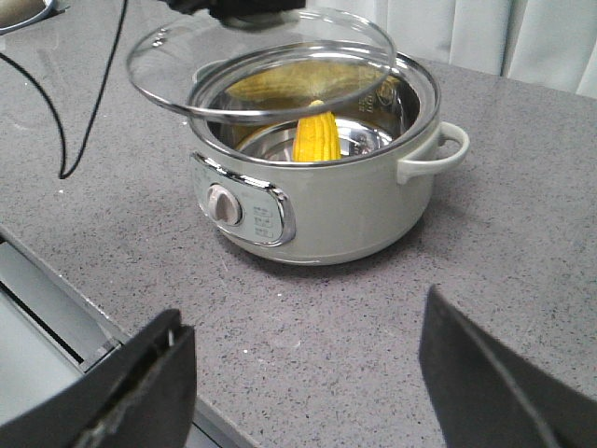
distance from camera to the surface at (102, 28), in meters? 0.995 m
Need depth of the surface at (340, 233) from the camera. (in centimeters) 39.8 cm
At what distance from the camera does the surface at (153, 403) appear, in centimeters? 9.0 cm
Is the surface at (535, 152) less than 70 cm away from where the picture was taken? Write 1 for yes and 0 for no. 1
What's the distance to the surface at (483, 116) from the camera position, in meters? 0.639 m
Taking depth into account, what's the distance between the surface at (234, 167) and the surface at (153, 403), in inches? 11.8 in
